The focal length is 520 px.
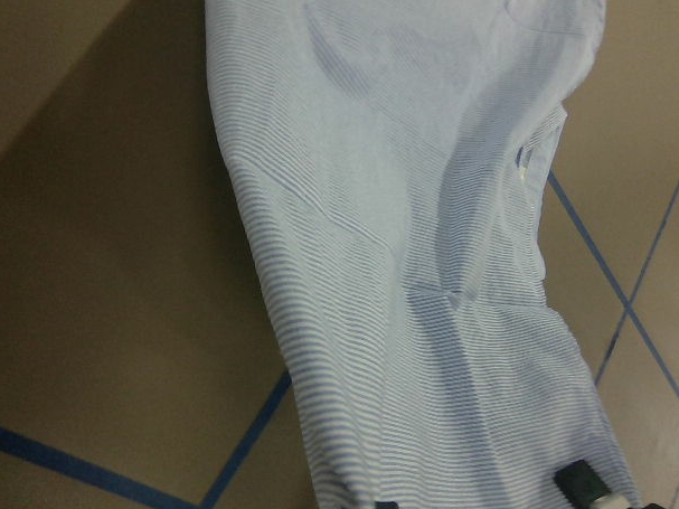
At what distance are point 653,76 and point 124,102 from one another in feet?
2.045

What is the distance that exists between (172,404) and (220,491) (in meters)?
0.066

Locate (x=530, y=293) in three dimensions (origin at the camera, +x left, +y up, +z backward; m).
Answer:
(-0.155, -0.032, -0.423)

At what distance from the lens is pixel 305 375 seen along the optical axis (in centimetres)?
19.7

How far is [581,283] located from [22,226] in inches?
20.77

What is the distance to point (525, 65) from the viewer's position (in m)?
0.438

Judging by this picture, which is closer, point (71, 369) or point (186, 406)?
point (71, 369)

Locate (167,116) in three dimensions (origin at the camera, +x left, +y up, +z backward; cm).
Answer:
(9.1, 7.3, -27.5)

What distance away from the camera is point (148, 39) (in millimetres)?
265

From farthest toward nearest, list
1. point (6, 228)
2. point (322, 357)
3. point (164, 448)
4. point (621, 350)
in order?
1. point (621, 350)
2. point (164, 448)
3. point (6, 228)
4. point (322, 357)

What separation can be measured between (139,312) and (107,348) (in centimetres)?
2.4

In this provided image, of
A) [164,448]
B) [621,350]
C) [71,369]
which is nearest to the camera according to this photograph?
[71,369]

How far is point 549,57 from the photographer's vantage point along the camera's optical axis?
0.452 m

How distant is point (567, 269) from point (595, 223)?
0.071 metres

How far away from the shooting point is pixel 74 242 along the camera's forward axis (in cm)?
25.5

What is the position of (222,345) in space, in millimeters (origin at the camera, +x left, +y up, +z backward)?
(70, -54, -309)

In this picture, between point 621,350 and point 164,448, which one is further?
point 621,350

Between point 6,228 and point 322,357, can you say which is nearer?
point 322,357

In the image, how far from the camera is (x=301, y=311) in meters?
0.213

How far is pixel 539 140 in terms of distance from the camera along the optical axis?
1.530 feet

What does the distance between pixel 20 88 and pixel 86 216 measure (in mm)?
64

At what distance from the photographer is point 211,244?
0.298 meters

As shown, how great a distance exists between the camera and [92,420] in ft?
0.883
